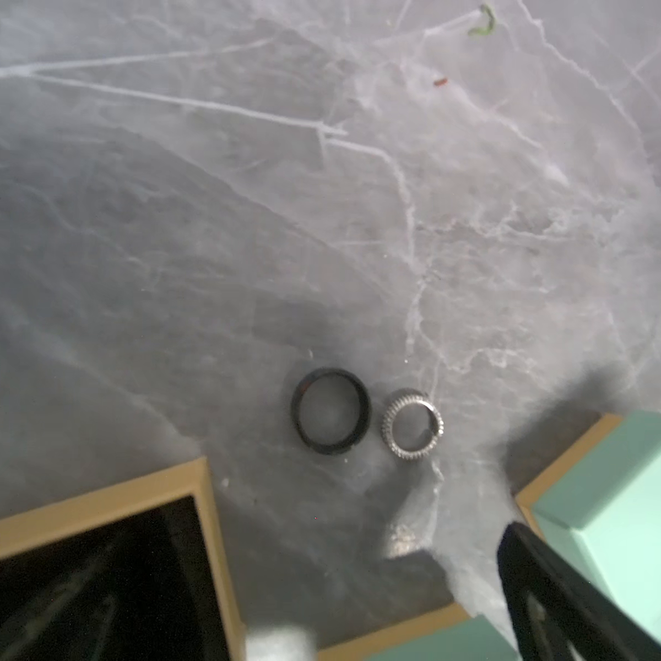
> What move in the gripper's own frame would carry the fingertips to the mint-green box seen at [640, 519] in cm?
Right 8.3 centimetres, up 0.2 centimetres, forward 0.5 centimetres
